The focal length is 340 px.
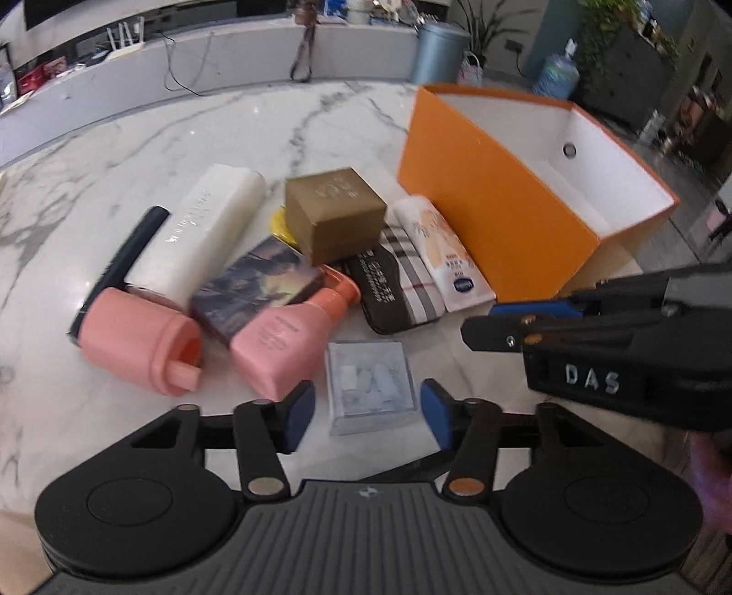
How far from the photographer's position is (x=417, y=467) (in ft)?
0.676

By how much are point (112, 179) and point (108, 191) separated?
2.5 centimetres

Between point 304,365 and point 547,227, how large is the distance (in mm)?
186

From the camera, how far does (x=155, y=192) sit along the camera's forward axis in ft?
1.010

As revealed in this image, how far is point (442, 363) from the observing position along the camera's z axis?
0.248 metres

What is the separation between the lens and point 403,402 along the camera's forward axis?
184 mm

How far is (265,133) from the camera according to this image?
389mm

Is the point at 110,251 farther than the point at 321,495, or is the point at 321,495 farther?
the point at 110,251

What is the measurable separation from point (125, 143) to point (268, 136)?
0.223m

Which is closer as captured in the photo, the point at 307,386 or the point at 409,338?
the point at 307,386

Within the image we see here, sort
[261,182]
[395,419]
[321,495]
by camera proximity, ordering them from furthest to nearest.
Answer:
1. [261,182]
2. [395,419]
3. [321,495]

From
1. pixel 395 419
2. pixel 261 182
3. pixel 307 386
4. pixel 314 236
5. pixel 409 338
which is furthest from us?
pixel 261 182

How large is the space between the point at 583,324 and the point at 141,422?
25.7 cm

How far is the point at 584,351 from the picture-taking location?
0.083 m

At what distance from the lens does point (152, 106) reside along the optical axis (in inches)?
47.03

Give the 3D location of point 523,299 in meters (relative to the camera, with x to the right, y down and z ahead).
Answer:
(0.126, -0.006, 0.258)

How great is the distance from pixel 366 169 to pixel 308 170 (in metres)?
0.066

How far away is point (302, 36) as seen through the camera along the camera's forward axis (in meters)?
1.232

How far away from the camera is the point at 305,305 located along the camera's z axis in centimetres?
21.9

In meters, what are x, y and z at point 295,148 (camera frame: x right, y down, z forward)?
(-0.086, -0.189, 0.374)

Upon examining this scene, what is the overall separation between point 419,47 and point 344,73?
0.419 metres

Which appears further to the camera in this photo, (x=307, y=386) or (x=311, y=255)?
(x=311, y=255)

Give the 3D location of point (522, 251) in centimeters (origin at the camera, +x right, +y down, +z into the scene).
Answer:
(11.9, -4.3, 24.2)
